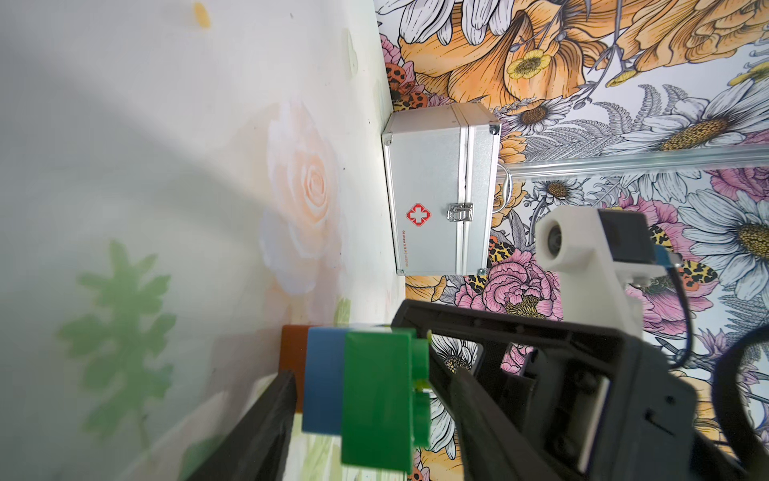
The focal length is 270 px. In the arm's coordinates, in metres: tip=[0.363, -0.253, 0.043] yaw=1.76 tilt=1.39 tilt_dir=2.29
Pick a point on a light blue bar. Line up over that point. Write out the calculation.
Light blue bar: pixel (325, 381)
Spot straight below the gripper: (376, 385)
Error right in the picture ≈ -0.016 m
Error up in the picture ≈ 0.007 m
Picture right, in the arm's axes = (cos(yaw), sin(yaw)) = (cos(1.76), sin(1.76)) = (-0.188, 0.982)
Picture up, in the arm's axes = (-sin(yaw), cos(yaw)) = (-0.982, -0.188)
Move = error right × picture right + error up × picture up = -0.016 × (-0.188, 0.982) + 0.007 × (-0.982, -0.188) = (-0.004, -0.017) m
New position = tip + move = (0.363, -0.253) + (-0.004, -0.017) = (0.359, -0.270) m
Length of the move = √((-0.004)² + (-0.017)²) = 0.017 m
Lined up before the move (within 0.02 m)? 0.017 < 0.02, so yes
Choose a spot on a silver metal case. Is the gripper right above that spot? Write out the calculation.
Silver metal case: pixel (437, 191)
Spot straight below the gripper: (376, 385)
Error right in the picture ≈ 0.327 m
Error up in the picture ≈ 0.126 m
Picture right, in the arm's axes = (cos(yaw), sin(yaw)) = (cos(1.76), sin(1.76)) = (-0.188, 0.982)
Picture up, in the arm's axes = (-sin(yaw), cos(yaw)) = (-0.982, -0.188)
Move = error right × picture right + error up × picture up = 0.327 × (-0.188, 0.982) + 0.126 × (-0.982, -0.188) = (-0.185, 0.297) m
New position = tip + move = (0.363, -0.253) + (-0.185, 0.297) = (0.178, 0.044) m
Length of the move = √((-0.185)² + 0.297²) = 0.350 m
Lined up (within 0.02 m)? 0.350 ≥ 0.02, so no
